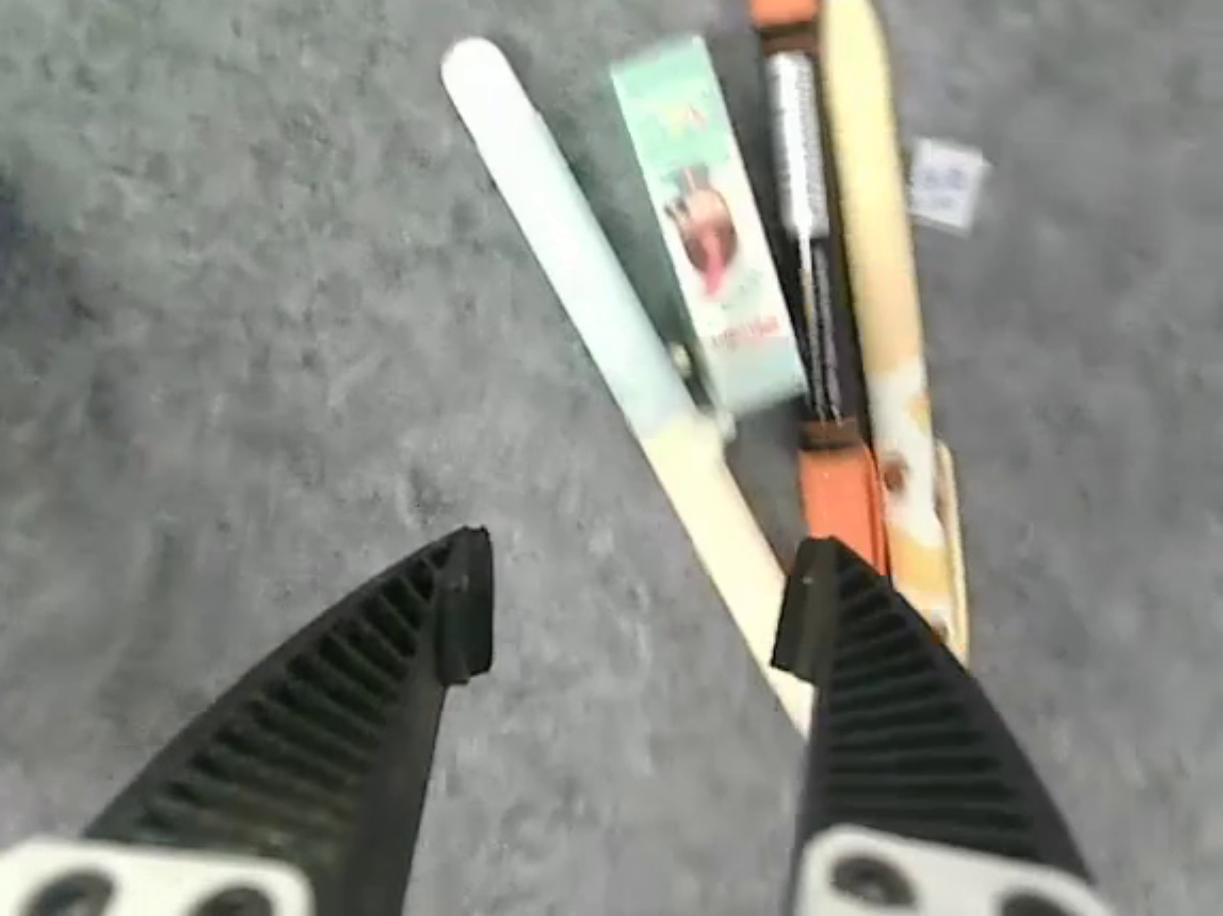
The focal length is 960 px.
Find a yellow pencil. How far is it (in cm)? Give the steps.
Location: (923, 559)
Opposite edges: (854, 316), (920, 306)
Size in the image = √((920 - 854)² + (316 - 306)²) = 67 px
Real size ≈ 1.2 cm
Distance = focal length · real size / size in the image = 960 · 1.2 / 67 = 17.2 cm
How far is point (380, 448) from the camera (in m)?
0.176
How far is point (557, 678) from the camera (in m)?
0.189
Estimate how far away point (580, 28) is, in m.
0.166
